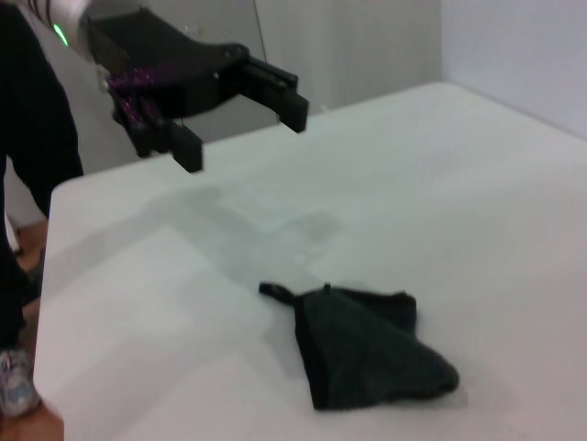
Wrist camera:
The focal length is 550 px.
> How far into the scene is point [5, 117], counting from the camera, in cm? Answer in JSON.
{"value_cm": 127.1}
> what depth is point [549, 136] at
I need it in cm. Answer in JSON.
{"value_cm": 63.9}
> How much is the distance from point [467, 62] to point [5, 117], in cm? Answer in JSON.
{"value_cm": 102.4}
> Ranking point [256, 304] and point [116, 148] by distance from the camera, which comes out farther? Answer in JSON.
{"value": "point [116, 148]"}
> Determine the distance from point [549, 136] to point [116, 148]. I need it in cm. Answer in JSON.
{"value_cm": 173.0}
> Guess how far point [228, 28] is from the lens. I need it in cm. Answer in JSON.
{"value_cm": 206.1}
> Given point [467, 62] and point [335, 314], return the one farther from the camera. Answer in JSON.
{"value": "point [467, 62]"}
